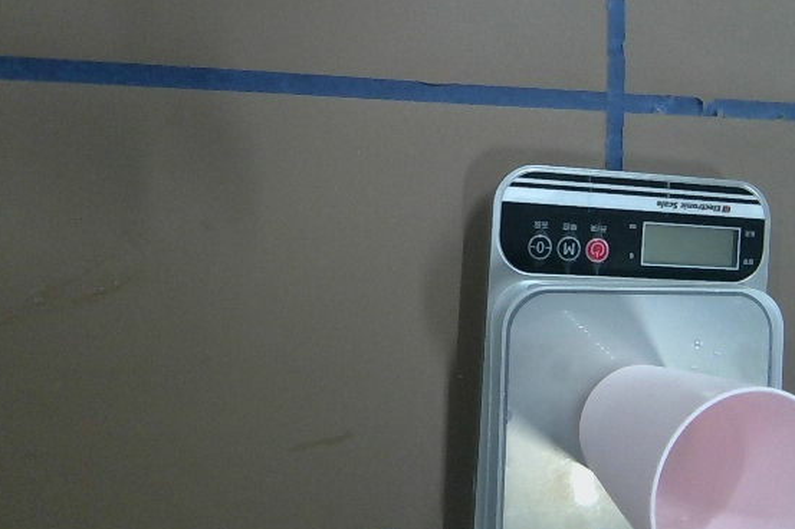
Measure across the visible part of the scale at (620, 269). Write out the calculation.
Actual span ≈ 14.7 cm
Opposite edges: (483, 356), (779, 373)
Span in the image = √((779 - 483)² + (373 - 356)²) = 296 px
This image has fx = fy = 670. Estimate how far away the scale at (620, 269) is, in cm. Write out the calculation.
Distance = focal length × actual span / span in the image = 670 × 14.7 / 296 = 33.3 cm
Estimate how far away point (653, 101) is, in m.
0.35
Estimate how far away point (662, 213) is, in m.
0.33
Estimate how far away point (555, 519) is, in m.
0.31
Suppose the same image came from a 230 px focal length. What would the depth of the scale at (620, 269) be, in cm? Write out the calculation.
Distance = focal length × actual span / span in the image = 230 × 14.7 / 296 = 11.4 cm
